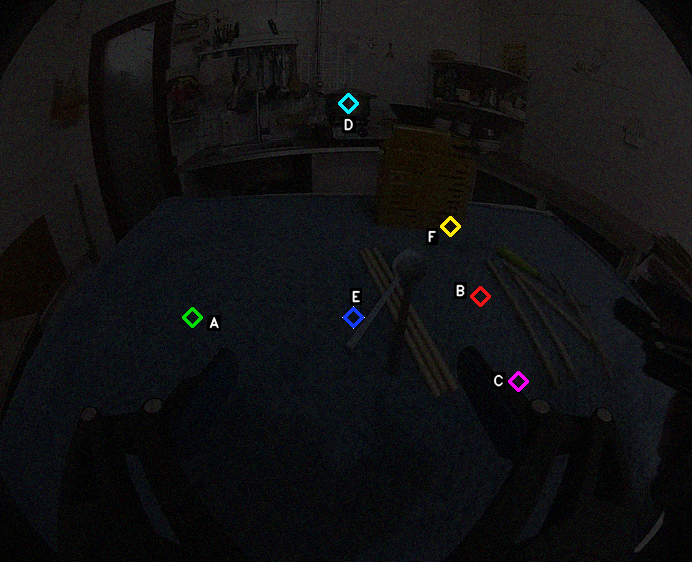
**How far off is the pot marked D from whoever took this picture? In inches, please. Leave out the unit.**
45.5

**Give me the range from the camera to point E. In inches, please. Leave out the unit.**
10.4

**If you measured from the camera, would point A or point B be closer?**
point A

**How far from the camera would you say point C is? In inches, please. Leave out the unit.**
7.7

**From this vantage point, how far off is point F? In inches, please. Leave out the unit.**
16.9

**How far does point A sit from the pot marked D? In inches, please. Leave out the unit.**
51.2

